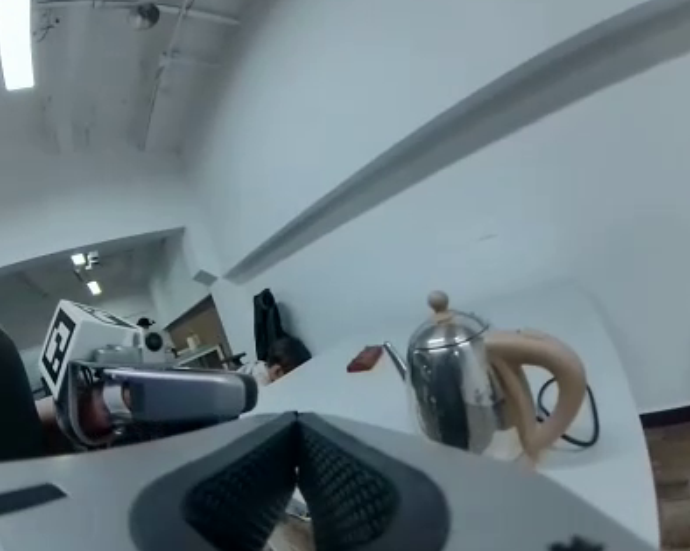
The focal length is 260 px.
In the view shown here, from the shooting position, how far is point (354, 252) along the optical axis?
149.6cm

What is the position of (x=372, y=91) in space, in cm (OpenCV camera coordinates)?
(14.0, -79.6, 103.3)

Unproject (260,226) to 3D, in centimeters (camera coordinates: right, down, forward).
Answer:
(-59.7, -35.3, 179.4)

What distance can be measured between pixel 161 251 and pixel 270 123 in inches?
139.51

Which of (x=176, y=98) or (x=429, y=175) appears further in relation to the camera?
(x=176, y=98)

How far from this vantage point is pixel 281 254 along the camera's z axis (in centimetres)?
190.3

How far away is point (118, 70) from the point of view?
1.357 meters

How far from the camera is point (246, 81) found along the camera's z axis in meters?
1.503

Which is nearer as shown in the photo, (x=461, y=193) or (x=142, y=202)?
(x=461, y=193)

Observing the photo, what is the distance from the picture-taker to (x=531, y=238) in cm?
94.0

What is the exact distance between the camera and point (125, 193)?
6.563ft

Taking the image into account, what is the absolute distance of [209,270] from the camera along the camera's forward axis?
2.337 meters

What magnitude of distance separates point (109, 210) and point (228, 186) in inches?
50.15

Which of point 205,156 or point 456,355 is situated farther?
point 205,156

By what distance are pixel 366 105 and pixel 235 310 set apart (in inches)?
84.70

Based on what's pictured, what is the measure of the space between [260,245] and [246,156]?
65.9cm

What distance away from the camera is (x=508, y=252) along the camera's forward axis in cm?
100.8

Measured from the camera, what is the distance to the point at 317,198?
54.81 inches

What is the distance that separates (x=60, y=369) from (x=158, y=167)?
3.052 metres

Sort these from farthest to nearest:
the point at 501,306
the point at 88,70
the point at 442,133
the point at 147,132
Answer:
1. the point at 147,132
2. the point at 88,70
3. the point at 442,133
4. the point at 501,306

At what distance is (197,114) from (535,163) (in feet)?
8.639

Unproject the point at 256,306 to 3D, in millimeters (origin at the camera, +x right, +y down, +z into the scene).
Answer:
(-666, 241, 1916)

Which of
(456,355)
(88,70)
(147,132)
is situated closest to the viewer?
(456,355)
